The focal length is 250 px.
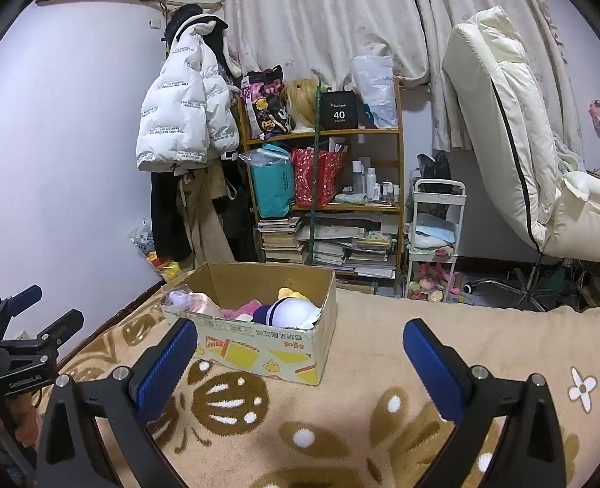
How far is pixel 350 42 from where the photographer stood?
817 millimetres

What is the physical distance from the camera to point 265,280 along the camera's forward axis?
0.414 meters

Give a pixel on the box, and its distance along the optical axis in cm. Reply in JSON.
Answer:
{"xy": [262, 344], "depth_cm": 28.0}

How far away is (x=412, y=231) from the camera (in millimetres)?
815

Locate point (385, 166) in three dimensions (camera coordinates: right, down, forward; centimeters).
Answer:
(41.5, -37.8, 110.3)

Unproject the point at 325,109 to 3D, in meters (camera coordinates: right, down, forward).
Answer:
(0.100, -0.543, 0.880)

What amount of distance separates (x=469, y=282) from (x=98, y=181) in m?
1.912

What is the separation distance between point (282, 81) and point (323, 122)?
297 mm

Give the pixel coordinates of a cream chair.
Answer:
[512, 145]

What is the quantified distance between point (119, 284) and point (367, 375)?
1.282m

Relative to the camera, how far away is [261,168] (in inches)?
38.58

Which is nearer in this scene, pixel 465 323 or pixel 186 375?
pixel 186 375

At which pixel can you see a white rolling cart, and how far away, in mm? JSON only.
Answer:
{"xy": [434, 241], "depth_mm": 810}

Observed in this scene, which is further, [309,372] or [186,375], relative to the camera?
[186,375]

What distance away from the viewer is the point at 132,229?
108.1 cm

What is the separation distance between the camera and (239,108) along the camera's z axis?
37.29 inches

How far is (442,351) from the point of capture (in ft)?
0.241

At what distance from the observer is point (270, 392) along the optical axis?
291mm

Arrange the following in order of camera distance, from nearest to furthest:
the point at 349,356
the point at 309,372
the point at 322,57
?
the point at 309,372
the point at 349,356
the point at 322,57

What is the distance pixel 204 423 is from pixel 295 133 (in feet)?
3.323
